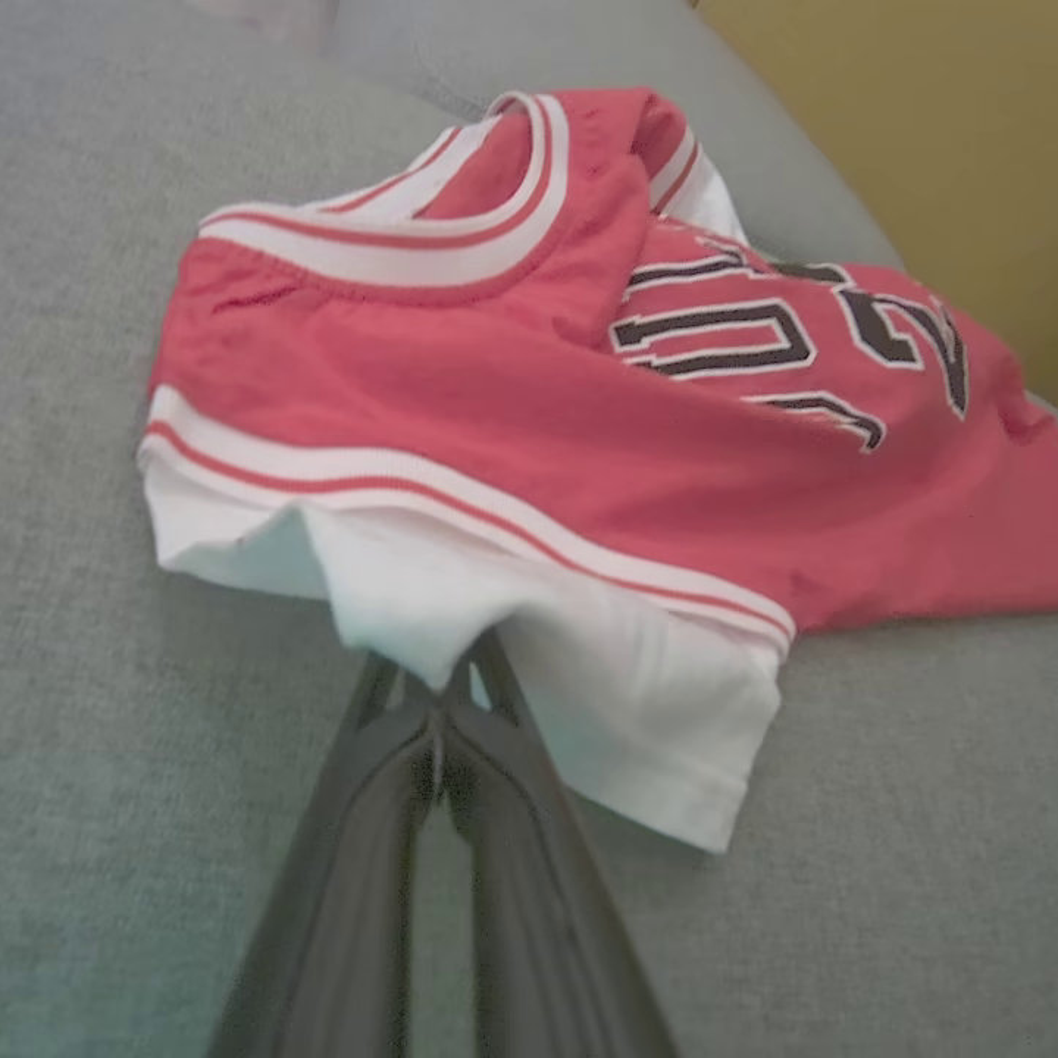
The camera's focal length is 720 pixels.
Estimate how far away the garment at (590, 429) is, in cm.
20.6
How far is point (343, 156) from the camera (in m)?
0.25
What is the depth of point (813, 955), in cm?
15.3
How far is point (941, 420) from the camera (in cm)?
23.8
